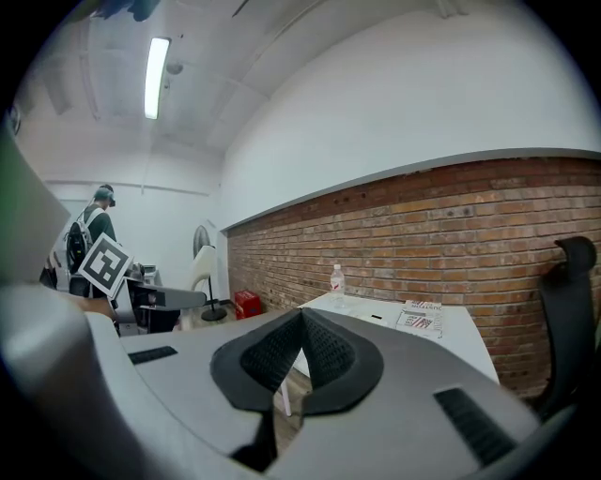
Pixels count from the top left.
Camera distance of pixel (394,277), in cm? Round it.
67 centimetres.
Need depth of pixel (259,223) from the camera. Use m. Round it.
Roughly 1.69 metres.
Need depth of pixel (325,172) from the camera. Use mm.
It's 838 millimetres away.
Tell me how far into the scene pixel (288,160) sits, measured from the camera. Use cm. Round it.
Roughly 109 centimetres.
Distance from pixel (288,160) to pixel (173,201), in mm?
They're about 2453 millimetres apart.
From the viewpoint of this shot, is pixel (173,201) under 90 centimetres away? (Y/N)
N.
